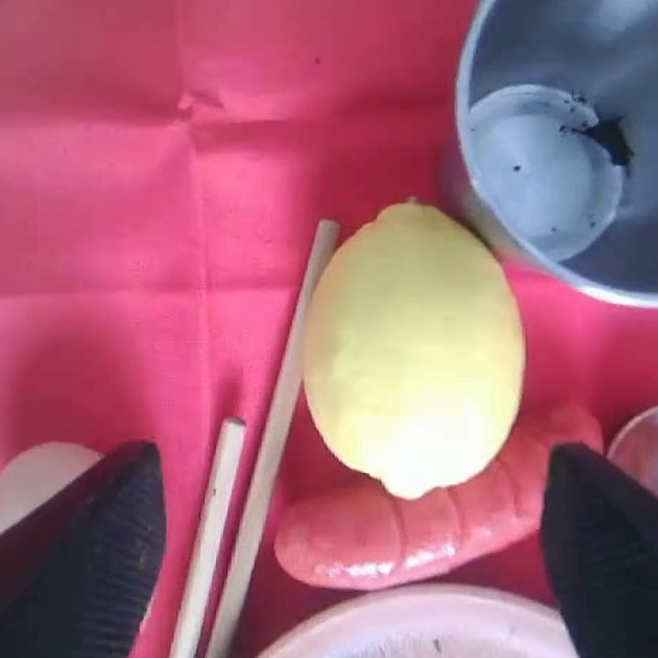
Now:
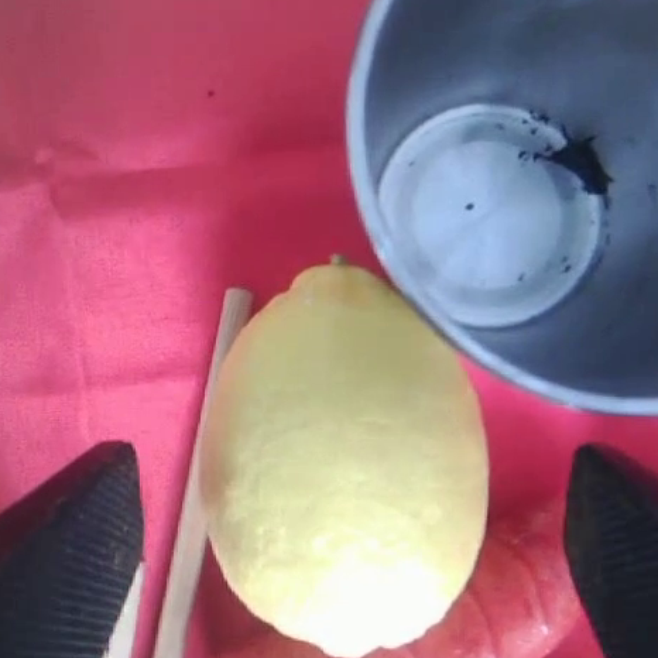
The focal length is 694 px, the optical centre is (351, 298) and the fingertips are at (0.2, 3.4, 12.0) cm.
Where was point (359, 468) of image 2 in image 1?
[432, 346]
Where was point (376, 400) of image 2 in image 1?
[445, 300]
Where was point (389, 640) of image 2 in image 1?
[443, 479]
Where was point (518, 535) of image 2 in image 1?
[540, 426]
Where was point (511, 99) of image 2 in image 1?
[557, 83]
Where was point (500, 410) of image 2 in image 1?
[535, 325]
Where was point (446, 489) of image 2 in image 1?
[492, 369]
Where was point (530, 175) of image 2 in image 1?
[567, 146]
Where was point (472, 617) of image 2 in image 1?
[501, 480]
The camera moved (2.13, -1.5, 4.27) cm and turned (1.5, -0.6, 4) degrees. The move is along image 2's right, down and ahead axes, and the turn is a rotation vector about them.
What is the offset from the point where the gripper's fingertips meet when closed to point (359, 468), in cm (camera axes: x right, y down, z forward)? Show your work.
Match in image 1: (432, 346)
Lens distortion: small
Without the rotation = (432, 346) rotated by (-1.5, 0.6, -4) degrees = (443, 358)
Shift in y = 358 − 468 = -110 px
Pixels from centre = 358 − 298 = 60 px
Depth = (focal length × move down − pixels from centre × move ahead) / shift = (694 × (-1.5) − 60 × 4.27) / (-110) = (-1041 − 256.2) / (-110) = -1297.2 / (-110) = 11.8 cm
Right of the camera = (x − centre x) × depth / focal length = (359 − 351) × 11.8 / 694 = 0.1 cm
Down from the camera = (y − centre y) × depth / focal length = (468 − 298) × 11.8 / 694 = 2.9 cm
Offset = (right, down, depth) − fingertips = (0.1, 2.9, 11.8) − (0.2, 3.4, 12.0) = (-0.1, -0.5, -0.2) cm
Between the fingers? yes
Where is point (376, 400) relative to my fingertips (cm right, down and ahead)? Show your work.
Match in image 1: (445, 300)
Lens distortion: small
Without the rotation = (445, 300) rotated by (-1.5, 0.6, -4) degrees = (453, 311)
Shift in y = 311 − 400 = -89 px
Pixels from centre = 311 − 298 = 13 px
Depth = (focal length × move down − pixels from centre × move ahead) / shift = (694 × (-1.5) − 13 × 4.27) / (-89) = (-1041 − 55.51) / (-89) = -1096.51 / (-89) = 12.3 cm
Right of the camera = (x − centre x) × depth / focal length = (376 − 351) × 12.3 / 694 = 0.4 cm
Down from the camera = (y − centre y) × depth / focal length = (400 − 298) × 12.3 / 694 = 1.8 cm
Offset = (right, down, depth) − fingertips = (0.4, 1.8, 12.3) − (0.2, 3.4, 12.0) = (0.2, -1.6, 0.3) cm
Between the fingers? maybe
